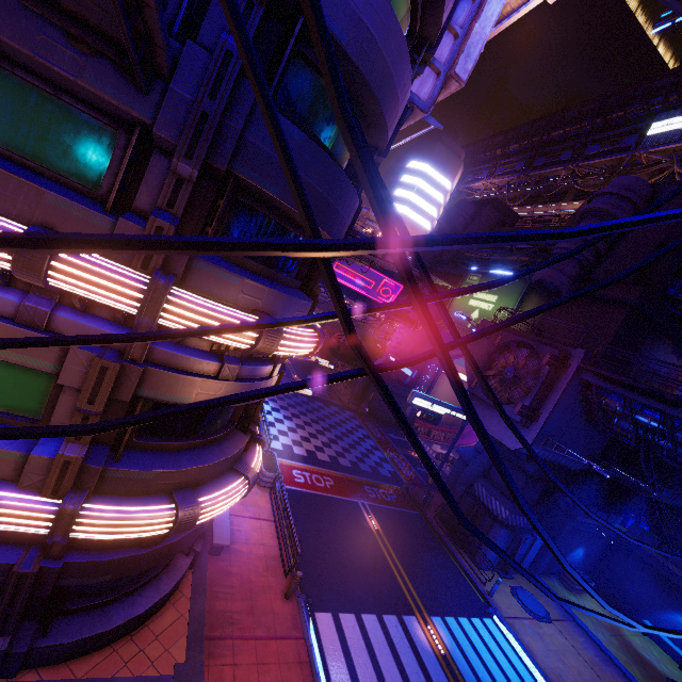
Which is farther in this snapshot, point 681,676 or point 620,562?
point 620,562

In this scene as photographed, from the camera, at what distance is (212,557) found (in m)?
12.4

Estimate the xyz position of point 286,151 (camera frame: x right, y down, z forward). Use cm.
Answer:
(-14, -47, 85)

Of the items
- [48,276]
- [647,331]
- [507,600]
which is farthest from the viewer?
[647,331]

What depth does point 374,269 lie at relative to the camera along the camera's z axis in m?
33.0

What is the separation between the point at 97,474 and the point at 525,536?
22505mm

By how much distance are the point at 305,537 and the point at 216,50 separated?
17248 mm

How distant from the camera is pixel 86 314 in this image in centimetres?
646

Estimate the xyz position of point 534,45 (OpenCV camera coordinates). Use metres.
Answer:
(38.29, -58.54, 67.50)

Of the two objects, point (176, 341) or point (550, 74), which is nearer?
point (176, 341)

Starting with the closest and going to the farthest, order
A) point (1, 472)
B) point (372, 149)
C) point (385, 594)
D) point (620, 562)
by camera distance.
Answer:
point (1, 472), point (372, 149), point (385, 594), point (620, 562)

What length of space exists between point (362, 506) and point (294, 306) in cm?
1630

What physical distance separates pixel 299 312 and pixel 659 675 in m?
26.9

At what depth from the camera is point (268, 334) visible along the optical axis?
706 cm

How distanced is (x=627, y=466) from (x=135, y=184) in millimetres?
29779

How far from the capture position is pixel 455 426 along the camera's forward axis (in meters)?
46.6

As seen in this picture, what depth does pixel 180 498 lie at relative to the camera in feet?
25.8

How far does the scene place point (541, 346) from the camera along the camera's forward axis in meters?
17.8

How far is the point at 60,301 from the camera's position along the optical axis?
630cm

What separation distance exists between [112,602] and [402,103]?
14882mm

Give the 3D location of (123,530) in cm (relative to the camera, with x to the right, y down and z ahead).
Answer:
(-444, 385, 695)

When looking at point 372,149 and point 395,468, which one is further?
point 395,468

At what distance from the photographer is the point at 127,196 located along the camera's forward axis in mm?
6246
